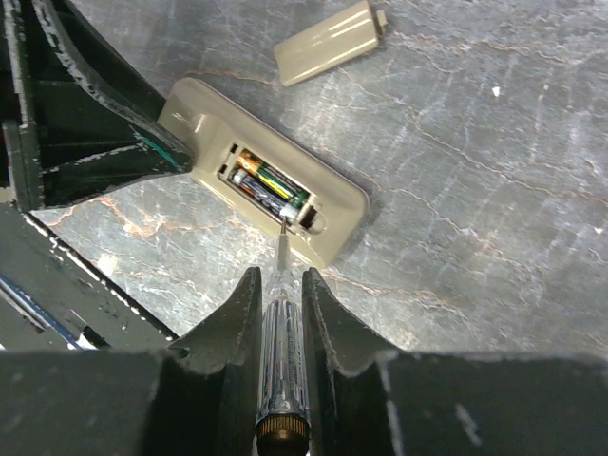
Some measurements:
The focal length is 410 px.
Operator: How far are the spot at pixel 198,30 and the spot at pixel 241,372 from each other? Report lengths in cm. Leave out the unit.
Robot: 23.0
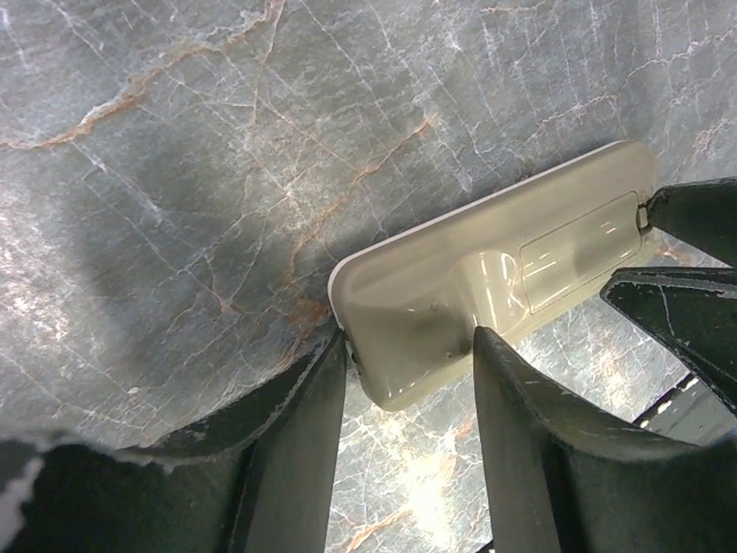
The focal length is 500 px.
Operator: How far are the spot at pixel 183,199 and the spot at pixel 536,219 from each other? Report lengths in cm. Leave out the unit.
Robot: 10.1
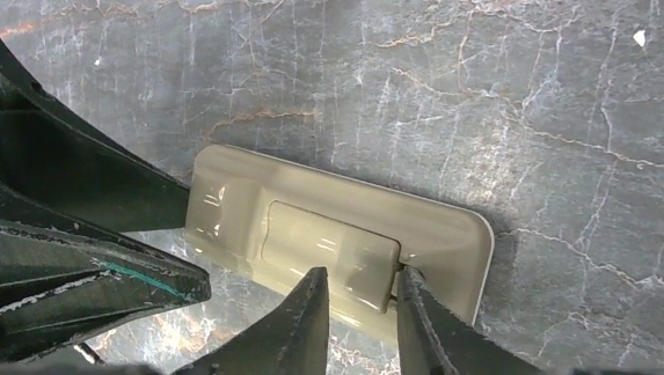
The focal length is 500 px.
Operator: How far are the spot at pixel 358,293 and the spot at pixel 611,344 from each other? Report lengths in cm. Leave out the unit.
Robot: 7.7
